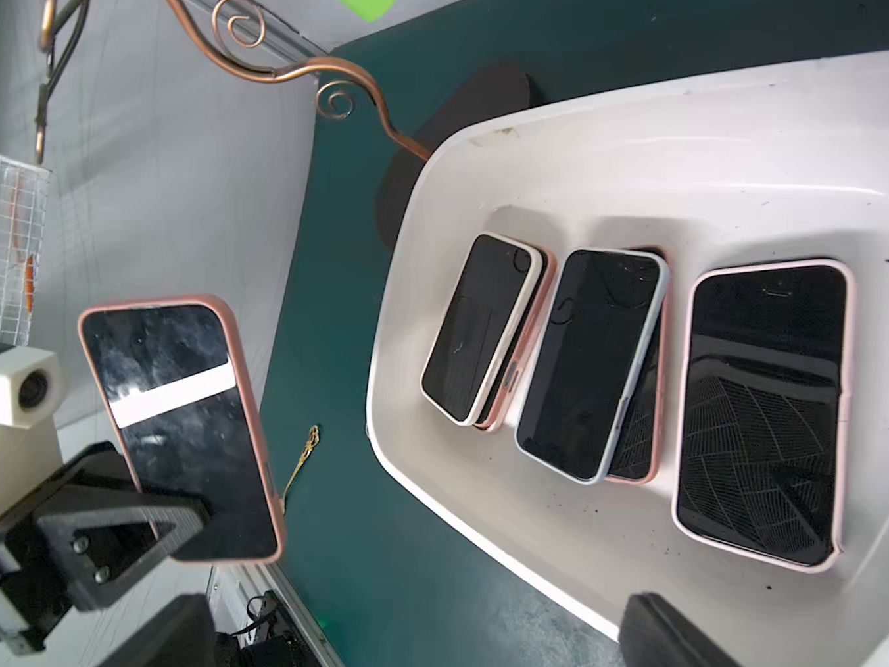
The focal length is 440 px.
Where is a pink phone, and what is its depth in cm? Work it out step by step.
Pixel: (163, 348)
Endpoints: (150, 300), (217, 560)
Size in pixels = sqrt((217 - 150)^2 + (560 - 300)^2) = 268 px
True size ≈ 13.4 cm
Depth = focal length * true size / size in pixels = 440 * 13.4 / 268 = 22.0 cm
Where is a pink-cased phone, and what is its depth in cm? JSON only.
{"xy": [211, 302], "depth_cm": 20.3}
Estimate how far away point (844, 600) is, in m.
0.218
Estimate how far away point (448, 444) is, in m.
0.402
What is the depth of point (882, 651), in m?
0.167
